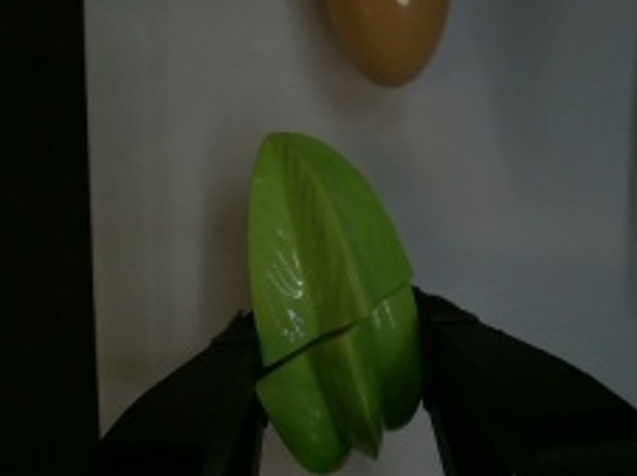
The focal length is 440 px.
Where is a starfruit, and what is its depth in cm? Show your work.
Location: (325, 299)
Edges: (254, 307), (411, 296)
Size in pixels = √((411 - 254)² + (307 - 296)²) = 157 px
Real size ≈ 4.0 cm
Distance from the camera = focal length · real size / size in pixels = 440 · 4.0 / 157 = 11.2 cm
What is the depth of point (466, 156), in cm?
18.1
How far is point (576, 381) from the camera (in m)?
0.084
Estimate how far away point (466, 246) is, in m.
0.181
